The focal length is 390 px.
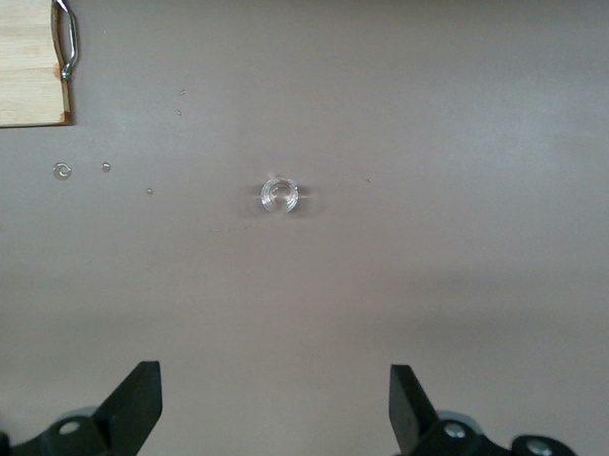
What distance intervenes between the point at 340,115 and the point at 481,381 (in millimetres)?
471

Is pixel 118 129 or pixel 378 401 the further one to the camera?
pixel 378 401

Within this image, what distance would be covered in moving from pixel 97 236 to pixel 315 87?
0.39 meters

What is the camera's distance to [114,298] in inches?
23.27

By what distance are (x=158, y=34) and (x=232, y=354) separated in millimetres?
482

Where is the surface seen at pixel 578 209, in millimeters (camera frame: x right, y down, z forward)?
(414, -28, 586)

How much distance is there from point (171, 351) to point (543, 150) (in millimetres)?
640

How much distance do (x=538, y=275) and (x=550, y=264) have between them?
2.5cm

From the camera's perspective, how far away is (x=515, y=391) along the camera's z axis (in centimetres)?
62.0

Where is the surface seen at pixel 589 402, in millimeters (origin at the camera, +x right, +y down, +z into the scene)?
(461, 282, 625)

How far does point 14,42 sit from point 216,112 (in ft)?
0.93

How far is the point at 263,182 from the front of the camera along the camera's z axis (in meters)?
0.57

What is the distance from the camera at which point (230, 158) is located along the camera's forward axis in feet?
1.86

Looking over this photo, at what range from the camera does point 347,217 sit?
582 millimetres

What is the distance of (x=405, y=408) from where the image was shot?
12.5 centimetres

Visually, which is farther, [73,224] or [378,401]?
[378,401]

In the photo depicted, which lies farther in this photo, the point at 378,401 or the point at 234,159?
the point at 378,401

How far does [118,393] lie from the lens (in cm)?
12.3

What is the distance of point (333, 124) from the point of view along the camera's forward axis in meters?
0.56

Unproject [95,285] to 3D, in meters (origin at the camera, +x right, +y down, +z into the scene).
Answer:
(-0.317, 0.086, 0.588)

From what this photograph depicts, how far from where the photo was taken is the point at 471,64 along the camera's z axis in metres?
0.56
